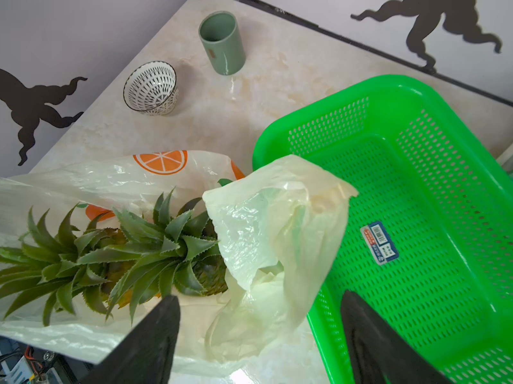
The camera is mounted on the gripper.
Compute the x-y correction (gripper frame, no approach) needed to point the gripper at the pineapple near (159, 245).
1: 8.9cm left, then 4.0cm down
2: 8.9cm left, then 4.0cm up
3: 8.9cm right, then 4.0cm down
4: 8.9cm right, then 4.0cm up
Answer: 1
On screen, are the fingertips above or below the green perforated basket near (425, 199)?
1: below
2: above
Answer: 1
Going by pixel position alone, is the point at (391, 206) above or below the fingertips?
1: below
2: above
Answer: 2
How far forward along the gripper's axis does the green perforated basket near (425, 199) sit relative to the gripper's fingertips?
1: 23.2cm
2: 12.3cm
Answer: 1
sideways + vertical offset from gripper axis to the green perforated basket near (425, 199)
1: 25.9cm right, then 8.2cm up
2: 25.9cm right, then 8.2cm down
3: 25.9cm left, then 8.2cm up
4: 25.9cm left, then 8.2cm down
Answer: 2
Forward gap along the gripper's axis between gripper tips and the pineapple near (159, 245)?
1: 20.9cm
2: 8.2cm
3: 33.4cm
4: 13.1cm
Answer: 2
